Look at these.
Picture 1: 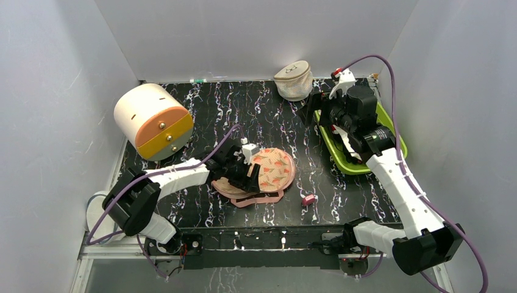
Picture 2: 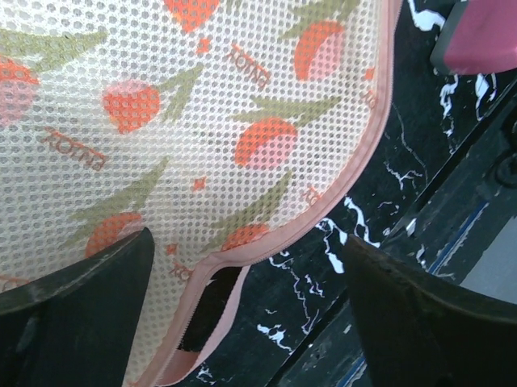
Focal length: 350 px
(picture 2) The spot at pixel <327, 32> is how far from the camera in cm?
14.9 cm
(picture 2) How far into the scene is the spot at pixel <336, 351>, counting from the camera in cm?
27.0 cm
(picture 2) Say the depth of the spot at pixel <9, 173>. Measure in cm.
11.0 cm
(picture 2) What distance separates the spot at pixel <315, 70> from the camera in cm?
15.2 cm
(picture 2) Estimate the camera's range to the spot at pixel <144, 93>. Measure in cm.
12.4 cm
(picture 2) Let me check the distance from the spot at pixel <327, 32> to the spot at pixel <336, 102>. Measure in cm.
3.0 cm
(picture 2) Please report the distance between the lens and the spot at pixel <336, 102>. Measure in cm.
16.0 cm
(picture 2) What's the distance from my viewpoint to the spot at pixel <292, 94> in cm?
15.1 cm
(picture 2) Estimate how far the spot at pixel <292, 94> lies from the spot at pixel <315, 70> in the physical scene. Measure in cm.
1.5 cm
